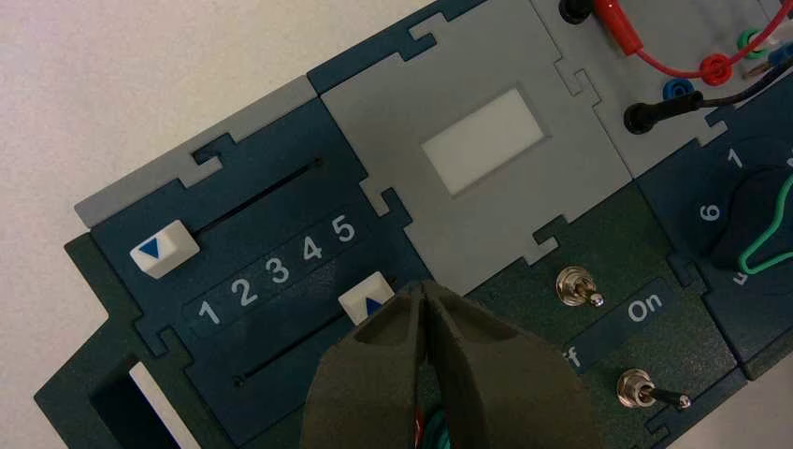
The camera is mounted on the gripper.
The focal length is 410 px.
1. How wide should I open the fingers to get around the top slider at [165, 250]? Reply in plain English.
The width of the top slider at [165, 250] is 13 millimeters.
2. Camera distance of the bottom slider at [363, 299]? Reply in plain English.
The camera is separated from the bottom slider at [363, 299] by 147 millimeters.
